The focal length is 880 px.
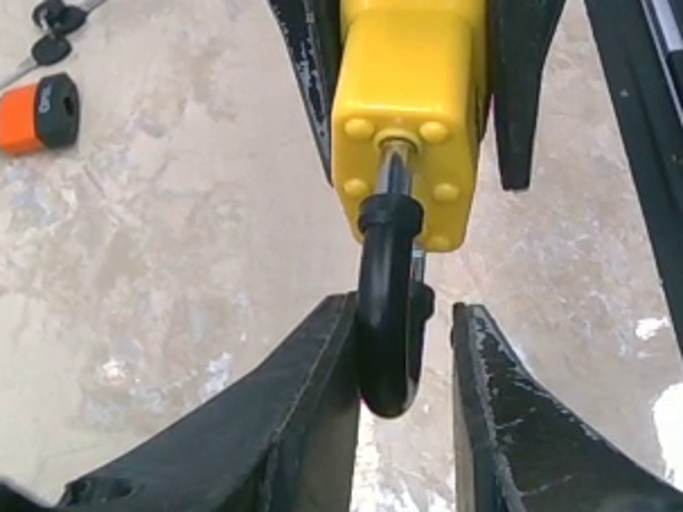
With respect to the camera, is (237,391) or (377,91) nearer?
(237,391)

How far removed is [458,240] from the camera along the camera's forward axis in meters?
0.164

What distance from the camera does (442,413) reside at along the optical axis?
1.380 feet

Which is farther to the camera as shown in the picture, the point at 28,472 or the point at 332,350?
the point at 28,472

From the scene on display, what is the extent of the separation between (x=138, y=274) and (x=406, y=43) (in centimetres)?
36.3

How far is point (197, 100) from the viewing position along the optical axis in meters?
0.544

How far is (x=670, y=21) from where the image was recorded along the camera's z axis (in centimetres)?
50.3

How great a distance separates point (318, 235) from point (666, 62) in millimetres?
229

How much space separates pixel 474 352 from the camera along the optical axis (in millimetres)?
114

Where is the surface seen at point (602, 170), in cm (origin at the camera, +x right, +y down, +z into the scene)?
(14.4, -4.7, 46.8)

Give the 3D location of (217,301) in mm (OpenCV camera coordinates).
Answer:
(-63, 22, 474)

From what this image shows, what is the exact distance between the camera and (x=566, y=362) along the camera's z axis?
421 mm

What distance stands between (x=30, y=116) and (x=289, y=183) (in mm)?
161

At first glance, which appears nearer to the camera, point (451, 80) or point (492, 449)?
point (492, 449)

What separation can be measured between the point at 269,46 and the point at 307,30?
40.4 cm

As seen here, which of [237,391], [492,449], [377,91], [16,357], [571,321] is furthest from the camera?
[16,357]

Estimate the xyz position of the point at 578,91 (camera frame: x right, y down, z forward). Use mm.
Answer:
(138, -96, 496)

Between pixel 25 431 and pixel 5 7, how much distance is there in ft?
1.012

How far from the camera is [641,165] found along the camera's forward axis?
46.6 centimetres

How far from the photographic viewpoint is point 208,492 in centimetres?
7.4

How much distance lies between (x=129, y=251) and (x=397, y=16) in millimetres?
368

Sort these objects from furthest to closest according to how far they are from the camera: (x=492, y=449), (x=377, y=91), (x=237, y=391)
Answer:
(x=377, y=91) → (x=237, y=391) → (x=492, y=449)

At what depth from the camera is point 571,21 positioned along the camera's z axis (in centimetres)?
52.3
